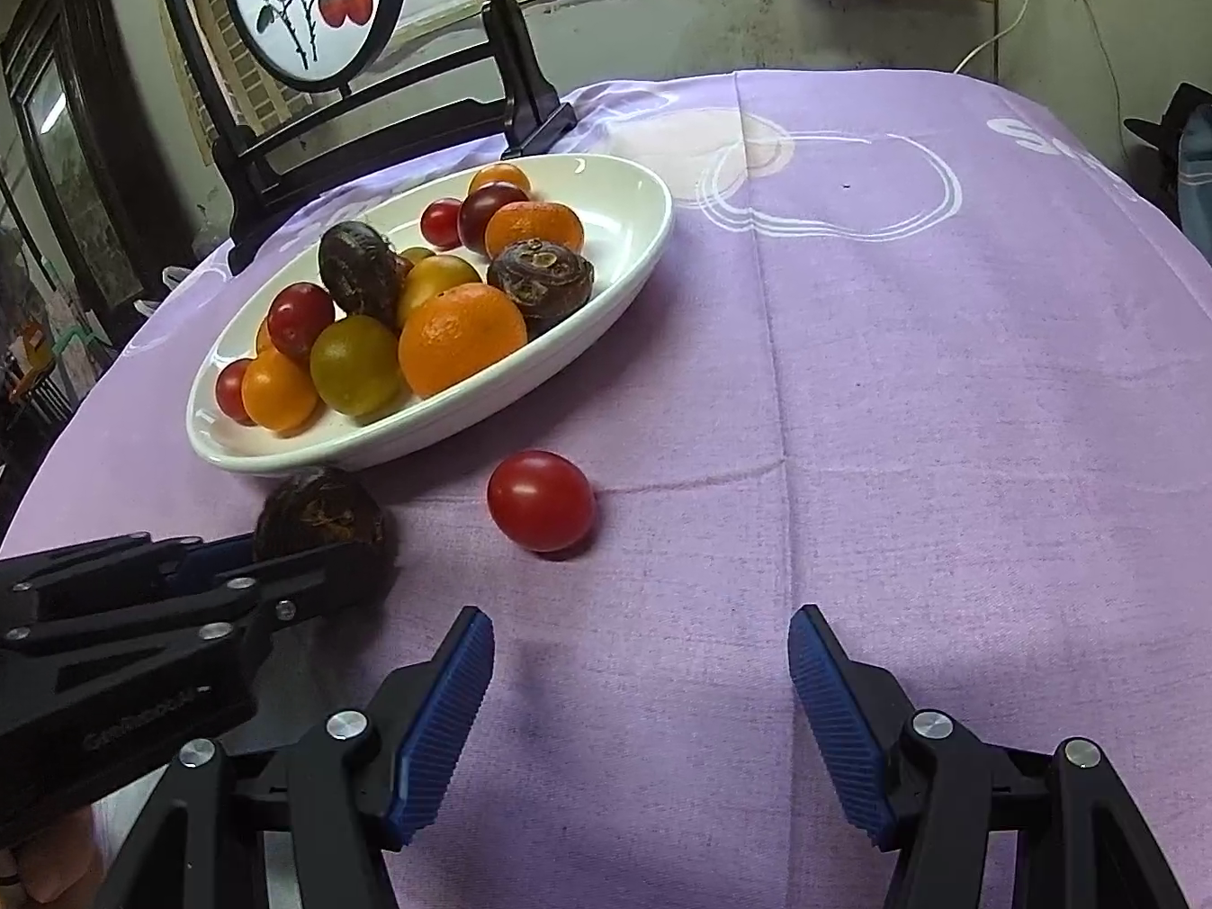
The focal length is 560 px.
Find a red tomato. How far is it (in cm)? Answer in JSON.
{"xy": [542, 499], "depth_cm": 14.4}
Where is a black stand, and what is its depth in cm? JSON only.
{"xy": [532, 118], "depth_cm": 37.4}
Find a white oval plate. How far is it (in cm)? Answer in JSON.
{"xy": [622, 203], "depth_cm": 25.4}
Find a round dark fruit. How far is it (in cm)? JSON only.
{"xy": [362, 268], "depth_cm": 17.7}
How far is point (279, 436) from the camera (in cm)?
20.7
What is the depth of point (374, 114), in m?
0.922
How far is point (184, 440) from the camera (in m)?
0.248
